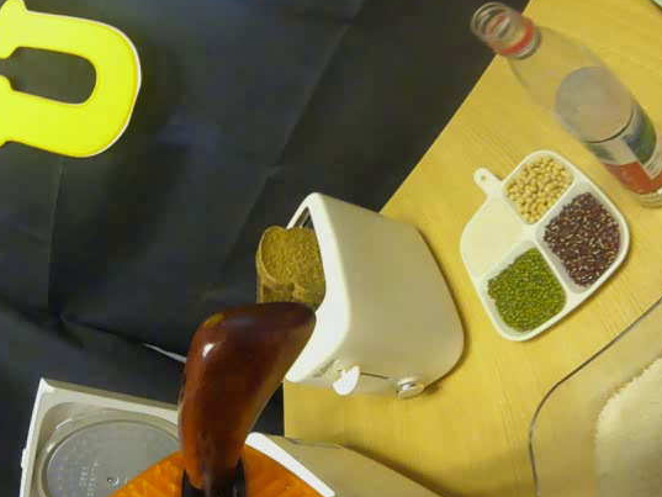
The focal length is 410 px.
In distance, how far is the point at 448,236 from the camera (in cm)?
49.8

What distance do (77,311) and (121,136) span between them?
580 millimetres

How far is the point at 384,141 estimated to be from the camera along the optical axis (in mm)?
664

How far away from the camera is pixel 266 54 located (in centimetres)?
55.1

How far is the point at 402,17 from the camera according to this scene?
516 mm

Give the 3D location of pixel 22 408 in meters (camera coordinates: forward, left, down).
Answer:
(0.653, 0.703, 0.435)

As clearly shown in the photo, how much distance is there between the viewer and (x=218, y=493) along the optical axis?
0.094 meters

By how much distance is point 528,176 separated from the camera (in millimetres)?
386

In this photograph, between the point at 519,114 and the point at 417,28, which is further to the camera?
the point at 417,28

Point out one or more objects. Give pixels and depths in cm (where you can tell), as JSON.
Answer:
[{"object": "plastic bottle", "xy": [587, 106]}, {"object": "white toaster", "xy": [386, 305], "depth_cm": 35.0}, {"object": "wooden spoon", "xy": [237, 376], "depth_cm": 7.9}, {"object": "wooden table", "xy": [464, 422], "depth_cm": 36.1}]

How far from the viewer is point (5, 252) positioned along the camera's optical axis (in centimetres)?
72.3

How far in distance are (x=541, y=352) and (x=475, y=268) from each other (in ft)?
0.447

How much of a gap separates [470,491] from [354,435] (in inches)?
9.04

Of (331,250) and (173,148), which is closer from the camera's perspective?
(331,250)

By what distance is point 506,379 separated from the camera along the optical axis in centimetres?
34.2

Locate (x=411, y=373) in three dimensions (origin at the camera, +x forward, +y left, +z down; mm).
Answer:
(373, -86, 135)

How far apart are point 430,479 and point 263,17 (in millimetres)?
717

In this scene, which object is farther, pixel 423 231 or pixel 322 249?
pixel 423 231
